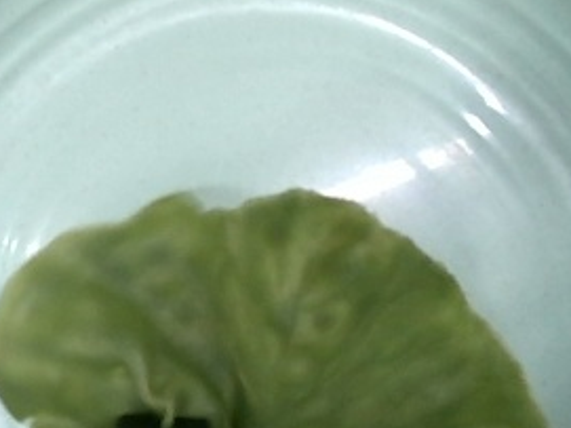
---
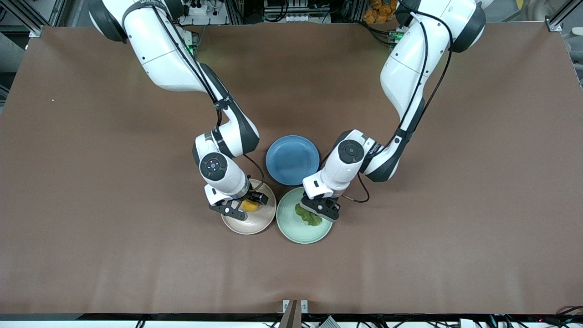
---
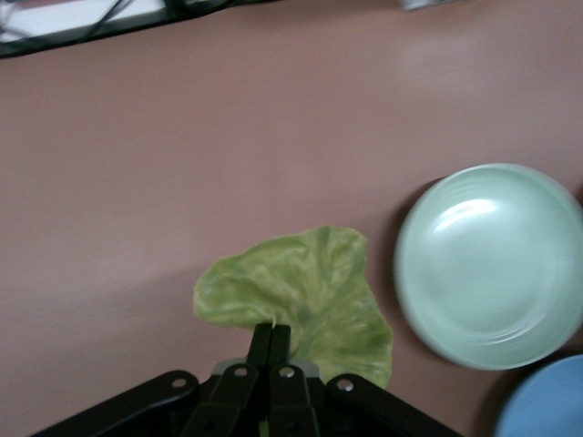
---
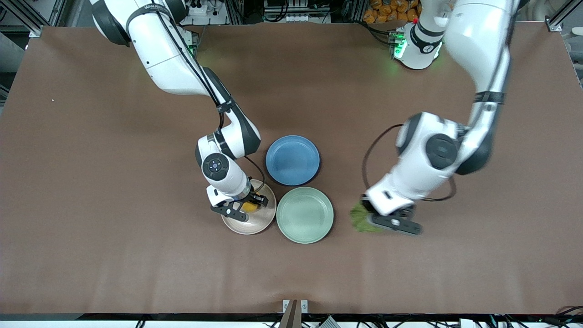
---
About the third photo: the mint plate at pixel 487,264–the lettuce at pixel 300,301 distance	28.3 cm.
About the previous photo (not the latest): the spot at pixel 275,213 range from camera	35.3 cm.
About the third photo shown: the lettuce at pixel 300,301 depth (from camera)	15.8 cm.
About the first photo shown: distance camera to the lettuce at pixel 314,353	16.0 cm.
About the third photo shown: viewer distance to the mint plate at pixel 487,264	36.2 cm.
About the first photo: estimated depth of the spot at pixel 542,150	18.4 cm.
